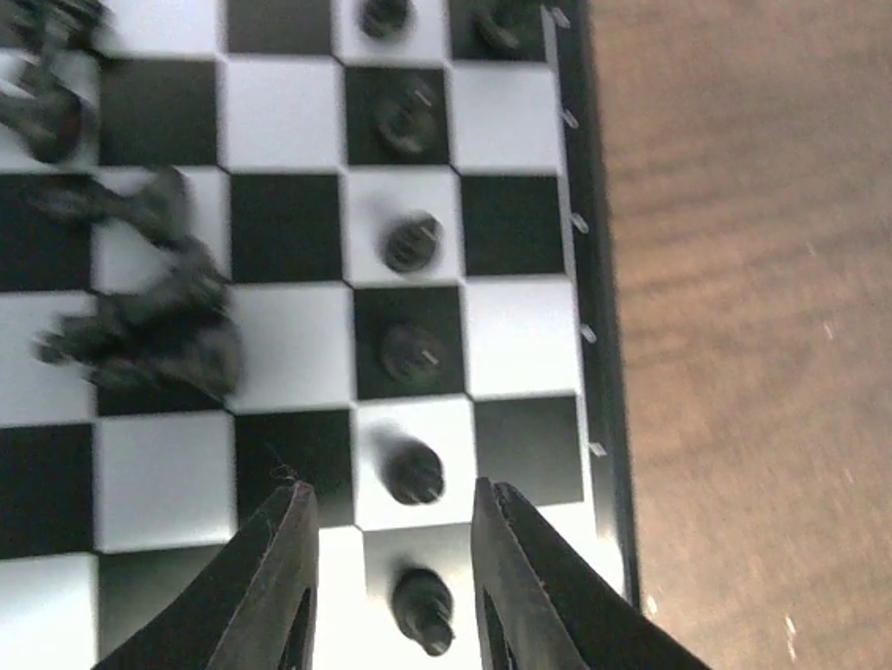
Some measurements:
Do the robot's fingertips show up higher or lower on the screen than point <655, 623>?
In the picture, the robot's fingertips appear higher than point <655, 623>.

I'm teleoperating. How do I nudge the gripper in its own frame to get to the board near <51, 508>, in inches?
Go 3.3 inches left, 1.5 inches down and 1.6 inches forward.

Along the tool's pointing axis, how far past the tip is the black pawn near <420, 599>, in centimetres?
About 3.7 centimetres.

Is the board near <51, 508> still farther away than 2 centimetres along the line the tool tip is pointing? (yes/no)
yes

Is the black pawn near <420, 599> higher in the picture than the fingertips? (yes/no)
No.

